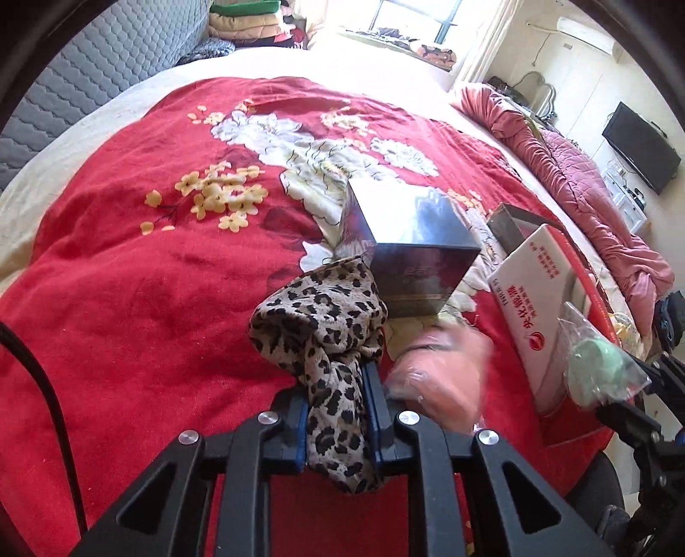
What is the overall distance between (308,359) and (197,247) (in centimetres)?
13.1

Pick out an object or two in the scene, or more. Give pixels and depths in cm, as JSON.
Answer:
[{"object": "leopard-print scarf", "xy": [326, 339], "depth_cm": 9.6}, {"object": "dark box", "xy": [407, 253], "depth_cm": 14.0}, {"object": "red blanket", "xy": [141, 291], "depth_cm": 13.2}]

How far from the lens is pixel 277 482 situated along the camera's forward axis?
107 millimetres

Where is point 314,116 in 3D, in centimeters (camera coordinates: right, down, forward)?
(-4.3, -30.2, 35.5)

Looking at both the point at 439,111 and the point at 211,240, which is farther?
the point at 439,111

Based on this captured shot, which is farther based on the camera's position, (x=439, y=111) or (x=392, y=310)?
(x=439, y=111)

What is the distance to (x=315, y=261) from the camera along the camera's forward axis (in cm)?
19.9

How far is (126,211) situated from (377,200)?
21.1 centimetres

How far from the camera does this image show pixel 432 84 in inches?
46.19

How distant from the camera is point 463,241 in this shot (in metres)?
0.148

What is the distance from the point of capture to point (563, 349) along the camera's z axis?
0.489 feet

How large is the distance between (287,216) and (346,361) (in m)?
0.153

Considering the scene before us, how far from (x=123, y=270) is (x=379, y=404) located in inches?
6.95

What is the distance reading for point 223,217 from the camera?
0.194 m

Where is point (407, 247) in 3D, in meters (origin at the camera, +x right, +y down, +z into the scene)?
(0.036, -0.028, 0.136)

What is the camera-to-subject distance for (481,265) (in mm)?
235

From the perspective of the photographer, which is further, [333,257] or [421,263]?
[333,257]

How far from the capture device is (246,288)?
6.34 inches
